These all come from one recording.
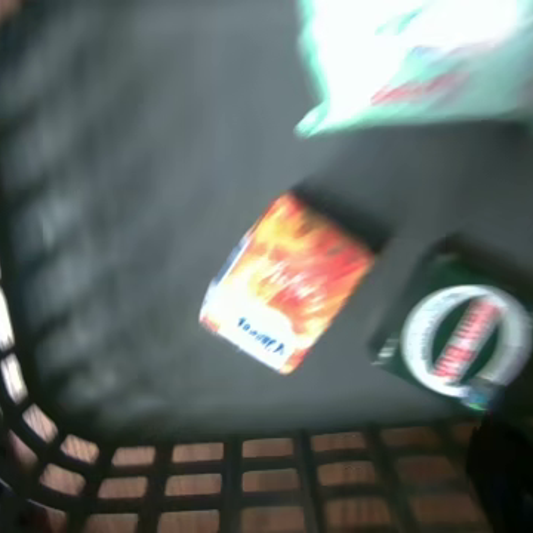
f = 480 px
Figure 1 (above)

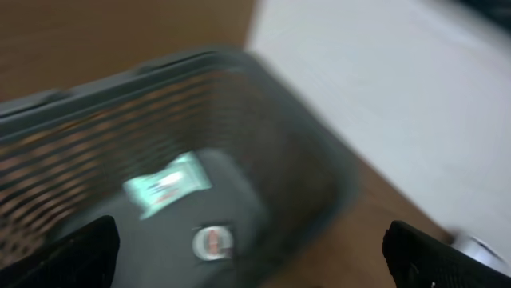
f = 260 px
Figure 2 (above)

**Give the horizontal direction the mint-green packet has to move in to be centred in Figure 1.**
left

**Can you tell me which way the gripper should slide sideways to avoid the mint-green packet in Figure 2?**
right

